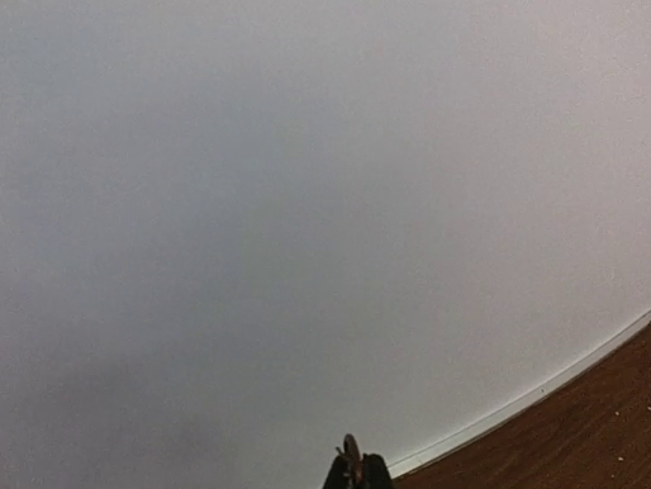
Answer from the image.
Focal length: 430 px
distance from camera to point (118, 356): 0.373m.
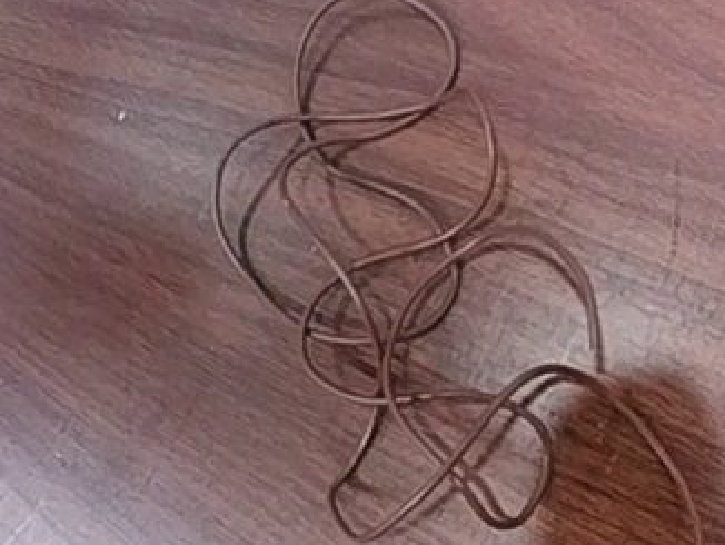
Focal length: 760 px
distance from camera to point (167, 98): 0.211m.
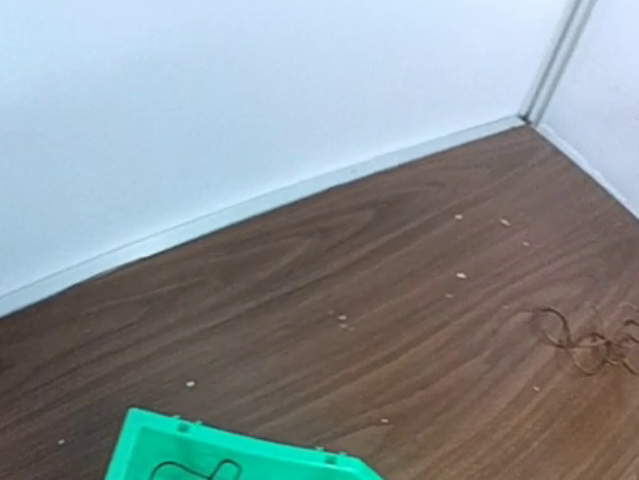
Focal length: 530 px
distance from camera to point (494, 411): 0.411m.
